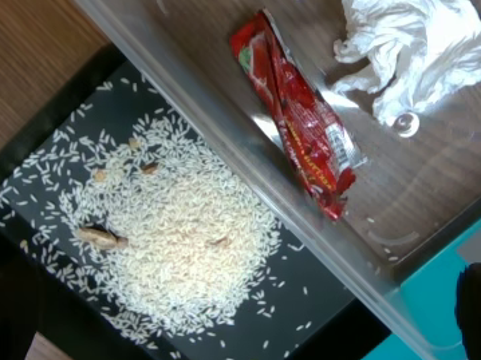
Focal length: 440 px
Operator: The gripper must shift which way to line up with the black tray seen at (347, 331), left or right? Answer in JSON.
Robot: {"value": "right"}
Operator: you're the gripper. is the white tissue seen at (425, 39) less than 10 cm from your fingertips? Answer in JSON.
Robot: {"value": false}
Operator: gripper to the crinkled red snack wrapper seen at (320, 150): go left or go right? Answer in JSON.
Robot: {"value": "right"}
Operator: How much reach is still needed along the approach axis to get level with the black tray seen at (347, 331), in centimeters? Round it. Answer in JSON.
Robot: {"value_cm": 16}
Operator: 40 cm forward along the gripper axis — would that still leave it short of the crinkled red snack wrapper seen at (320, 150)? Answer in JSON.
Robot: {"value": false}
